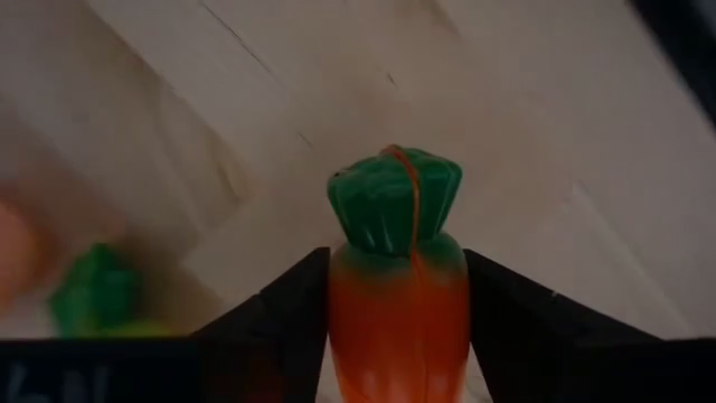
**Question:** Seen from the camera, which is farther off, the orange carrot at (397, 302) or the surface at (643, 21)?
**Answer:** The surface at (643, 21) is further away.

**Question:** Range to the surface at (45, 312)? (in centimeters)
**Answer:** Somewhere near 14.0 cm.

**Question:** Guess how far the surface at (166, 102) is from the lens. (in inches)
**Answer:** Somewhere near 5.3 in.

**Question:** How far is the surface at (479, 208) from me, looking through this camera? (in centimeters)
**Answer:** I'd say 15.1 cm.

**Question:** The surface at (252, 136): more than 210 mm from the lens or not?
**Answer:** no

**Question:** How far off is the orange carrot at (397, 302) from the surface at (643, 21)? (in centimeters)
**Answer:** Looks like 15.4 cm.

